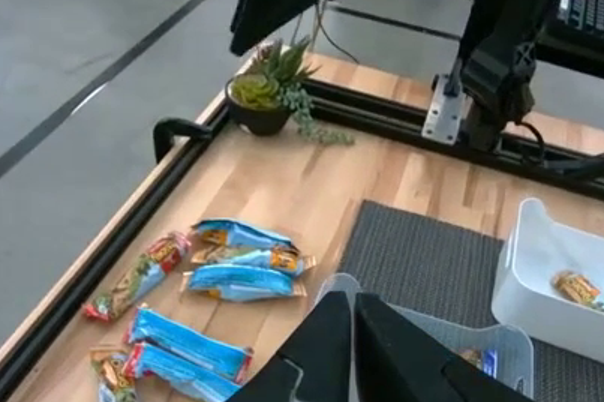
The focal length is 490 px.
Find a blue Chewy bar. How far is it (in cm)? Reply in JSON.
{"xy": [221, 357], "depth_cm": 46.3}
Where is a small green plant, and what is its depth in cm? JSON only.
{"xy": [267, 87], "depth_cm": 66.5}
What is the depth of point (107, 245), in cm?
54.6
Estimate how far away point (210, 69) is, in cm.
231.6
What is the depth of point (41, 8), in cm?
259.0
